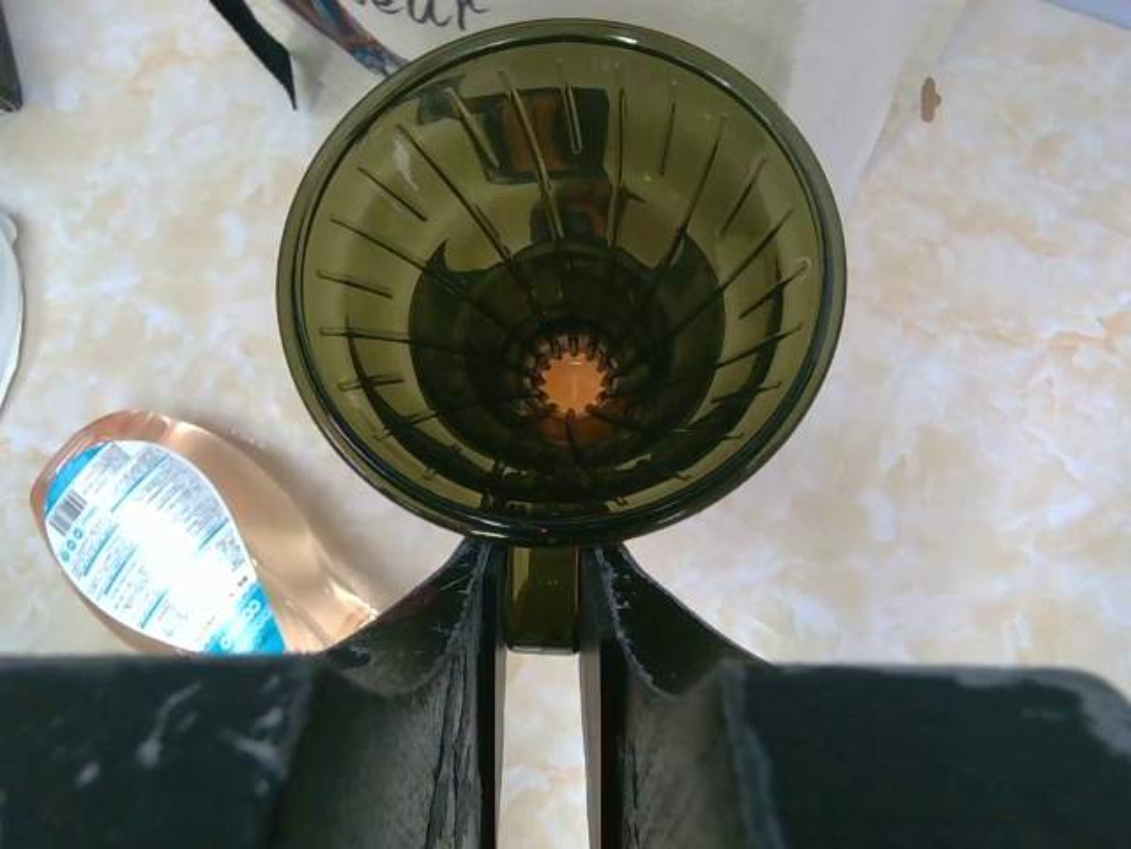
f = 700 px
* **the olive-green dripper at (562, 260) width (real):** 9.7 cm
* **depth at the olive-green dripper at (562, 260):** 16.6 cm
